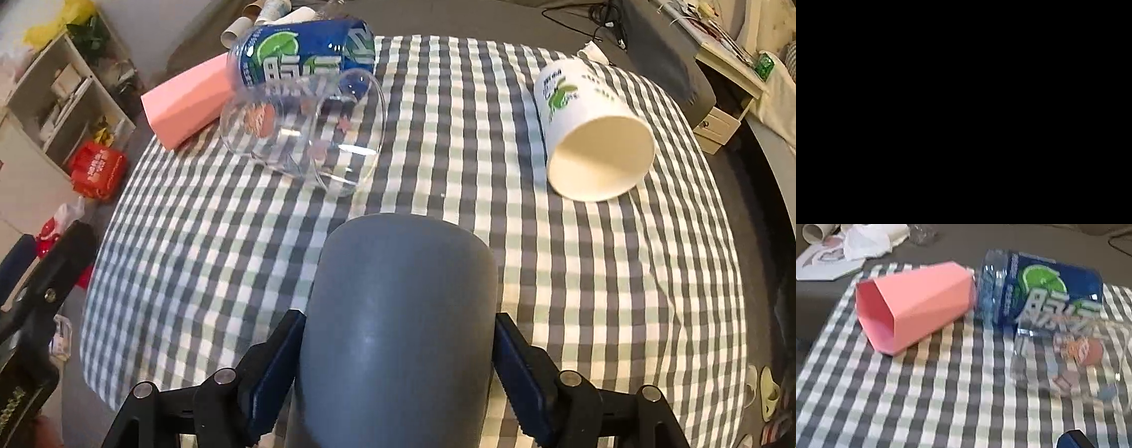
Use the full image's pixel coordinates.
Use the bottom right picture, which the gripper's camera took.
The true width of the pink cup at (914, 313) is 6 cm.
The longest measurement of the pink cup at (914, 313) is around 10 cm.
